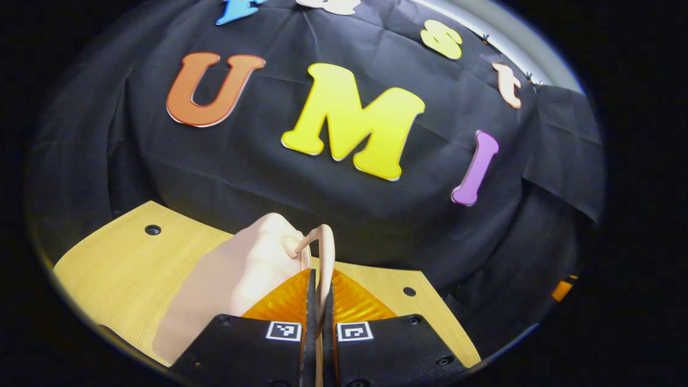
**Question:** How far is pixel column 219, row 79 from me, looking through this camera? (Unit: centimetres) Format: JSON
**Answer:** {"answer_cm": 37.5}

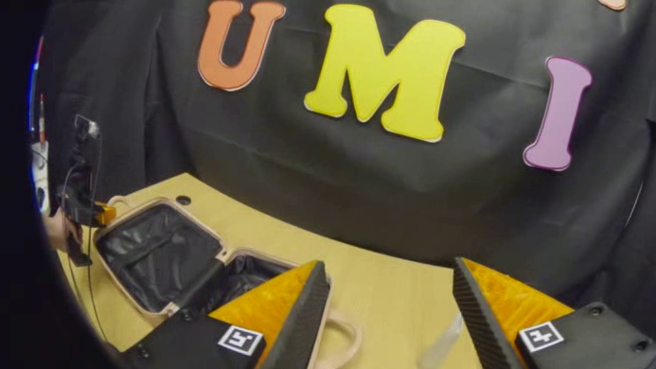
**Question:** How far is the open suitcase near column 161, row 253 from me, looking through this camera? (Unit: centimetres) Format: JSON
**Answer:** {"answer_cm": 56.1}

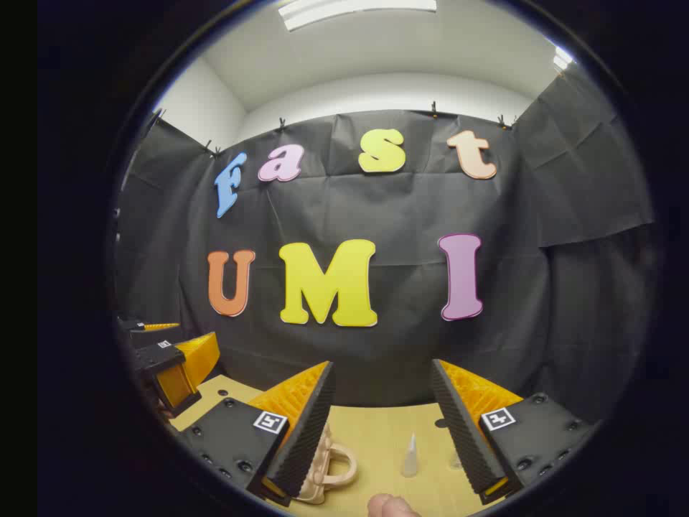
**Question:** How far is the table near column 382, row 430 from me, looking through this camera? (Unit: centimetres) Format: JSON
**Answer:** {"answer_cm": 53.8}

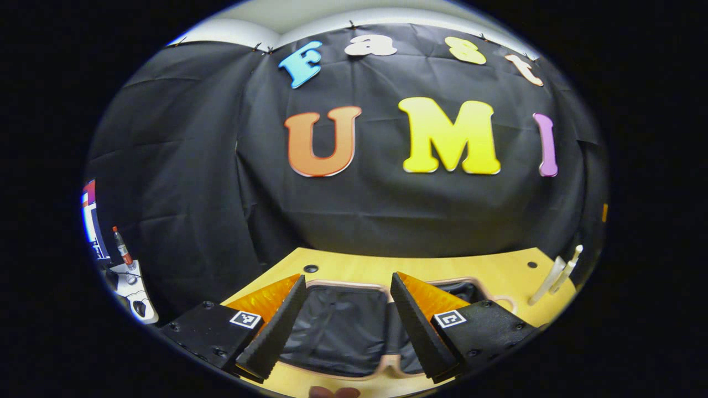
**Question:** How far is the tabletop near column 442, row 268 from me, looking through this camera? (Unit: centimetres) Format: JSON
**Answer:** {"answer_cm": 48.9}

